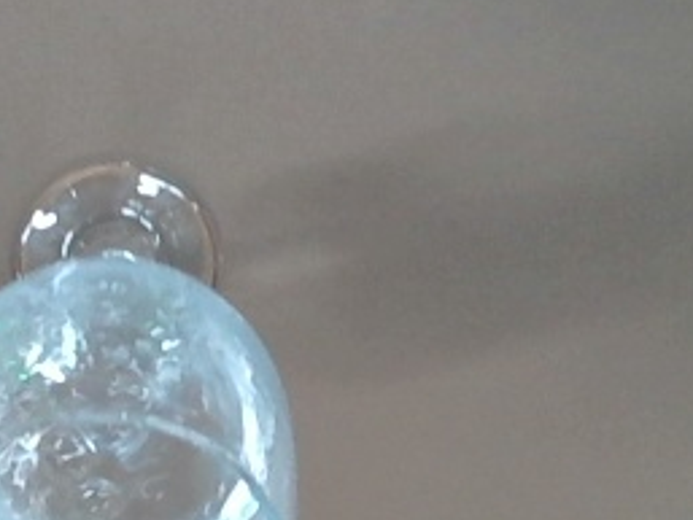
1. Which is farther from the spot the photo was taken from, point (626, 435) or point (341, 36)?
Point (626, 435).
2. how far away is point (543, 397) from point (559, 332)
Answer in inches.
1.0 in.
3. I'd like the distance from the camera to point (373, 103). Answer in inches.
14.0 in.
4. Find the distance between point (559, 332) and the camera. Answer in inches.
15.5 in.
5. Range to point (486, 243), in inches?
14.9 in.
